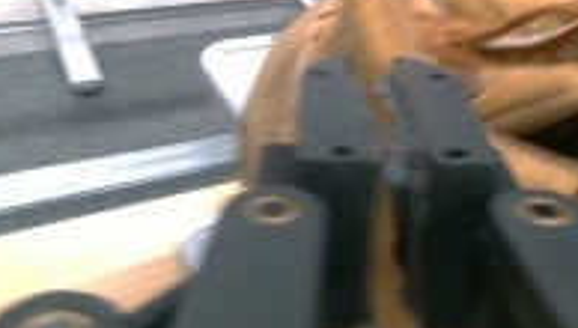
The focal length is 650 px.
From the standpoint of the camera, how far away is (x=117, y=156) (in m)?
1.39

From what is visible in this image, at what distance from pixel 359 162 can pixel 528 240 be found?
0.02 meters

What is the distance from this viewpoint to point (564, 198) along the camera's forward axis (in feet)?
0.25

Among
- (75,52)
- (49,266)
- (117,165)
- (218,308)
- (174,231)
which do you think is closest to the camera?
(218,308)

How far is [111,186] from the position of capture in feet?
4.36

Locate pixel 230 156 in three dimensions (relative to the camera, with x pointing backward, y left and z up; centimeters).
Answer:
(-146.0, 12.7, 1.9)

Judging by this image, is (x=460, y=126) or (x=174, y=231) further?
(x=174, y=231)

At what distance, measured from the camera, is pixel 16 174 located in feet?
4.27

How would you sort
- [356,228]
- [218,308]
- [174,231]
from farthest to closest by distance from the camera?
[174,231] > [356,228] > [218,308]

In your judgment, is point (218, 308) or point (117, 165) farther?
point (117, 165)

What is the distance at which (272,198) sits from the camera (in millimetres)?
78

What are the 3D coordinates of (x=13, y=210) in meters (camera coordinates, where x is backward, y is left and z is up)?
(-1.240, 0.511, -0.084)

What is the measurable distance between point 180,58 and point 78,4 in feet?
1.09

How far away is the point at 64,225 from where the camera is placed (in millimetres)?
472

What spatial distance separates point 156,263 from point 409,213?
15.61 inches

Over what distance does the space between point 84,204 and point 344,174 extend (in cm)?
127.0

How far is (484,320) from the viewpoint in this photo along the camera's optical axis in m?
0.08

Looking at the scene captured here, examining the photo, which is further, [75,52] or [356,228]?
[75,52]

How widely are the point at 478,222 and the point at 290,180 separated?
0.03 m

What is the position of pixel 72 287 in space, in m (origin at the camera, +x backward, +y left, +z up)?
(-0.437, 0.141, -0.080)

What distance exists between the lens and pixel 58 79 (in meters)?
1.52

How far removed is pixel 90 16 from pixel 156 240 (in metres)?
1.39

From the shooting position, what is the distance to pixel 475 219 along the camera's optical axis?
8.3 centimetres
